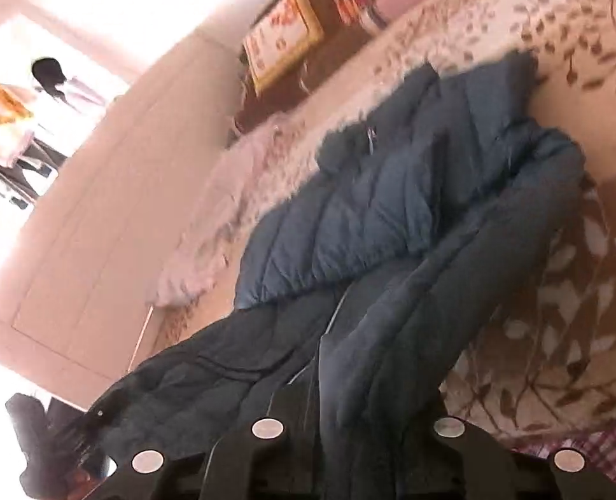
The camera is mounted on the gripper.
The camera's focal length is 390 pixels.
From the look of it, the point at x=584, y=79 is 12.0 inches from the camera.
Weighing the point at x=531, y=363 against the point at x=270, y=125 for camera distance, the nearer is the point at x=531, y=363.
The point at x=424, y=454 is at a depth of 2.8 inches.
